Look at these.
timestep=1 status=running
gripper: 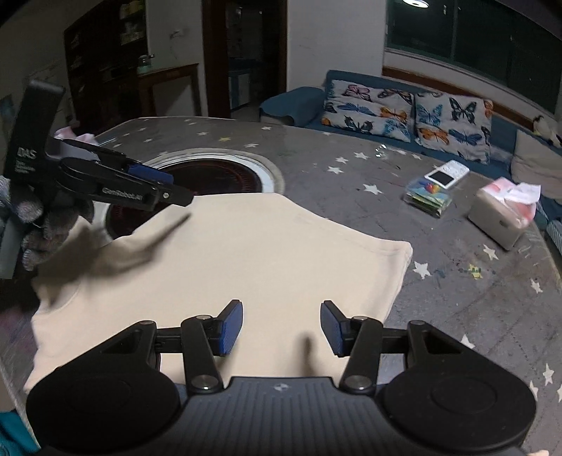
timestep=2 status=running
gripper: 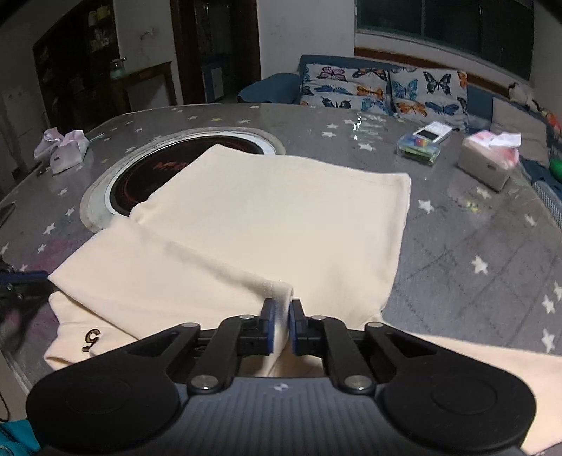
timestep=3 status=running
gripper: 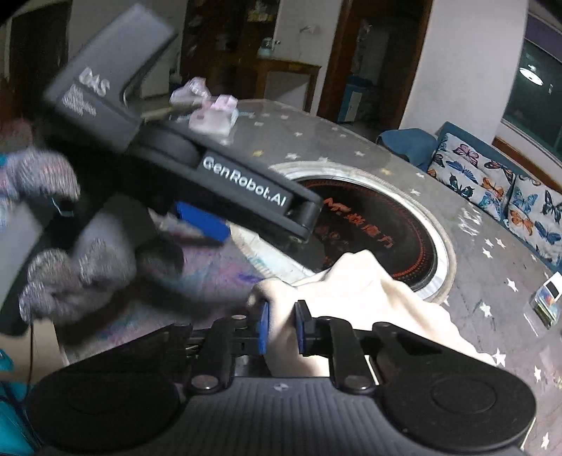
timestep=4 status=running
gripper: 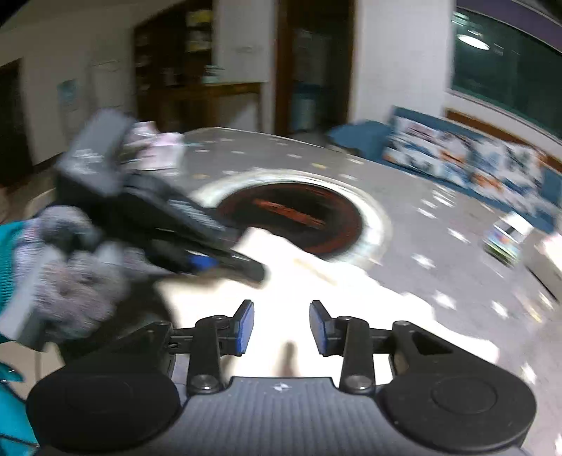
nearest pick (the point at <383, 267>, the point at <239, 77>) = the point at <383, 267>
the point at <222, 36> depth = 205.5 centimetres
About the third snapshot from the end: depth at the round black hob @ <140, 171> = 35.8 centimetres
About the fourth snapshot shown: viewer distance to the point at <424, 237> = 32.0 centimetres
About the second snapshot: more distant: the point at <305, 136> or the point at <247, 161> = the point at <305, 136>
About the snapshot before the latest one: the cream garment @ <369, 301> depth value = 19.1 centimetres
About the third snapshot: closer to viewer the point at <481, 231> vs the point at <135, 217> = the point at <135, 217>
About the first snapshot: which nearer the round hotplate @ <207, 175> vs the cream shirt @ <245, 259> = the cream shirt
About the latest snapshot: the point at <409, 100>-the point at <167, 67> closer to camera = the point at <409, 100>
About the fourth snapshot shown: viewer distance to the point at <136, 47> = 252.1 centimetres
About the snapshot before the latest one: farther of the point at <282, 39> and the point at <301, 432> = the point at <282, 39>
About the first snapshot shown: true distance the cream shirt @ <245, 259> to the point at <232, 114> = 315.4 centimetres
